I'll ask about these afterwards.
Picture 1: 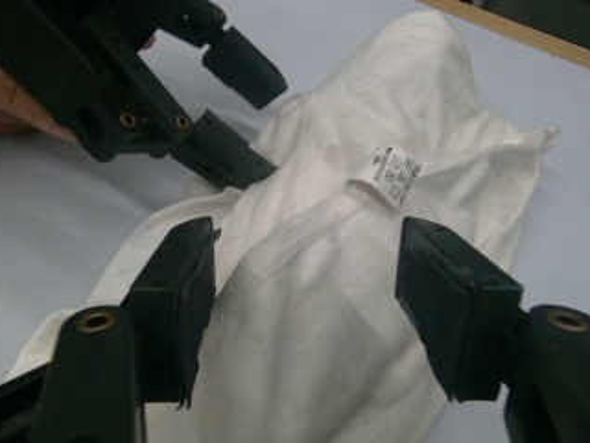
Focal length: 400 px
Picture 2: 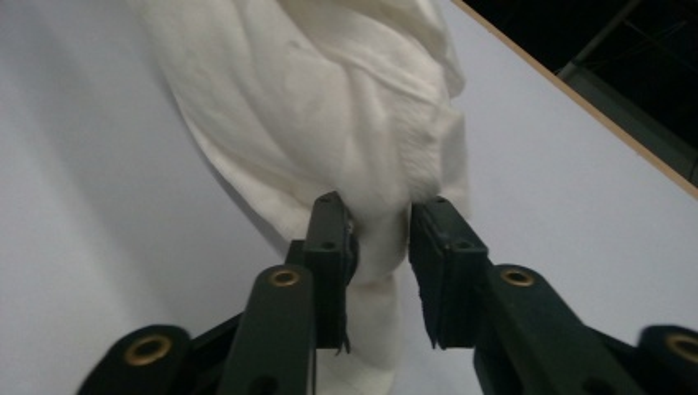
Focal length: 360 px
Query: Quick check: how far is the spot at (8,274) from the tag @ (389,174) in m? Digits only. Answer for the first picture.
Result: 0.137
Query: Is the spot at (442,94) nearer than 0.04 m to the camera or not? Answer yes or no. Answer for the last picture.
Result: no
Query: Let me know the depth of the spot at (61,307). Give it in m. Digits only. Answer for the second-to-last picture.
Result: 0.134
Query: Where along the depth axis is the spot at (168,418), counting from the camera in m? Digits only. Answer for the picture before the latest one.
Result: 0.102
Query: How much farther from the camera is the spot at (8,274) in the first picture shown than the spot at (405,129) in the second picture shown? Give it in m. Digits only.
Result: 0.043
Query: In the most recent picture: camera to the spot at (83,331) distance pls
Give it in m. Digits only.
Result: 0.107
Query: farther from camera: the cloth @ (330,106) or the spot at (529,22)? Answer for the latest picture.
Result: spot at (529,22)
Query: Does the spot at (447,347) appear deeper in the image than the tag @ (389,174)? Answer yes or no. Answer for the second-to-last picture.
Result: no
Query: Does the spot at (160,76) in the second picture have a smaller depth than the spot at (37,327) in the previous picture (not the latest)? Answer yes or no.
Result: no
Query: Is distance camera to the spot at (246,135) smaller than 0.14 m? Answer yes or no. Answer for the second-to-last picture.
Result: no
